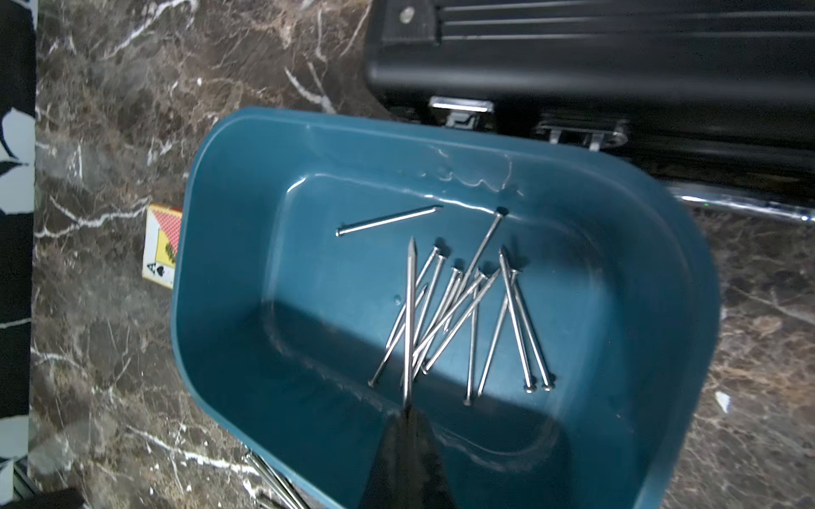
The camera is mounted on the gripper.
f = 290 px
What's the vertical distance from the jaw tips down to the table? approx. 8.8 cm
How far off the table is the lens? approx. 17.5 cm
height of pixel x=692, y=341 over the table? approx. 6.6 cm
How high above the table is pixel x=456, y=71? approx. 6.1 cm
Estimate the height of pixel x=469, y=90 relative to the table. approx. 5.8 cm
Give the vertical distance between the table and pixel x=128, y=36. approx. 0.0 cm
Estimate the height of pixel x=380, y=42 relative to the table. approx. 6.4 cm
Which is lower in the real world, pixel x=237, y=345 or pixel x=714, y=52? pixel x=237, y=345
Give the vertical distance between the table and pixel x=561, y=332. approx. 0.0 cm
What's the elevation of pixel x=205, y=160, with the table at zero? approx. 6.4 cm
